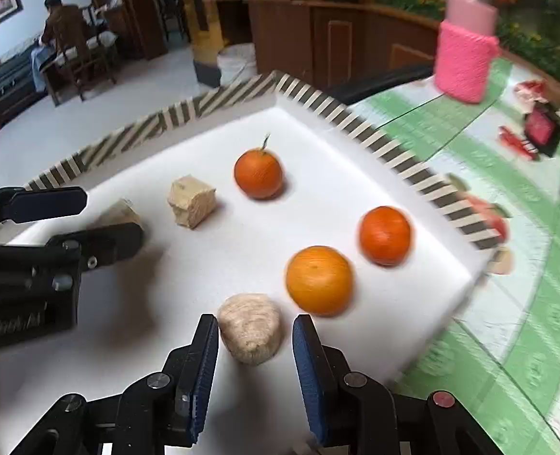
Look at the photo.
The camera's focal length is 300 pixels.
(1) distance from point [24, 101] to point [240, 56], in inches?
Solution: About 129.6 in, straight-line.
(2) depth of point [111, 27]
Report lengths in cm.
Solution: It's roughly 260.2 cm from the lens.
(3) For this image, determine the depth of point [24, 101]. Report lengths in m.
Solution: Point [24, 101] sits about 2.554 m away.
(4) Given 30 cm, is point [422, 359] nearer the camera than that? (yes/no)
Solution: yes
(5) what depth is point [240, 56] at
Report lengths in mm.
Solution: It's about 1573 mm away.
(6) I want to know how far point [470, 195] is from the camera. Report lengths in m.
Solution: 0.209 m or so.
